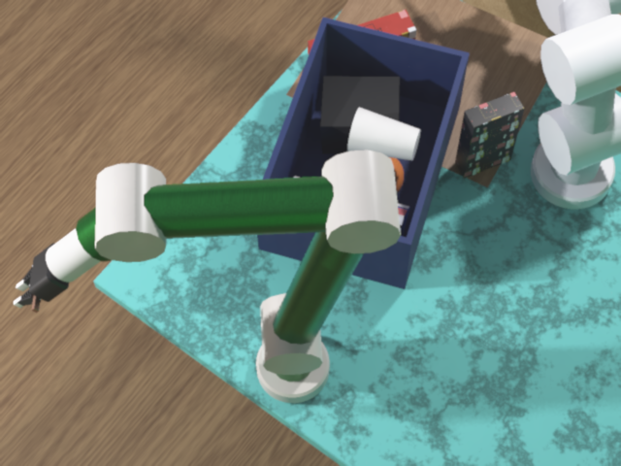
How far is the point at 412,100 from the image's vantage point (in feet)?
7.578

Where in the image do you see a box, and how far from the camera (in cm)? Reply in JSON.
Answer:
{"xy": [488, 134], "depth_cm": 212.9}

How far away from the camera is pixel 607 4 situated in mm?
2074

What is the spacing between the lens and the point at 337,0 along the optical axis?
11.139 feet

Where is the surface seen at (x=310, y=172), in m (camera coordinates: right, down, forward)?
(0.001, -0.107, 2.243)

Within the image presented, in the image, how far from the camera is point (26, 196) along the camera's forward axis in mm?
3132

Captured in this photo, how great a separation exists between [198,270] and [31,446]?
2.973ft

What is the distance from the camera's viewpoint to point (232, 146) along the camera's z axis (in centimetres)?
227.4

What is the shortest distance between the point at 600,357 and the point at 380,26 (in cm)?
72.6

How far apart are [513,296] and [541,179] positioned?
218mm

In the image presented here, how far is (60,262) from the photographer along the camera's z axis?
5.503 feet

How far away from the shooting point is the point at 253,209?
157.0 cm

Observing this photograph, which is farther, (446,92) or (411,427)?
(446,92)

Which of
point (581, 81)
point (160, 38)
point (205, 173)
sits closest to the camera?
point (581, 81)

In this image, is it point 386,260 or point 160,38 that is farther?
point 160,38

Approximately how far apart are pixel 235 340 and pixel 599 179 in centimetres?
68.7

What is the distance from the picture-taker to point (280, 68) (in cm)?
329.8

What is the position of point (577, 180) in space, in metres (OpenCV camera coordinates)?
(0.458, -0.091, 2.174)
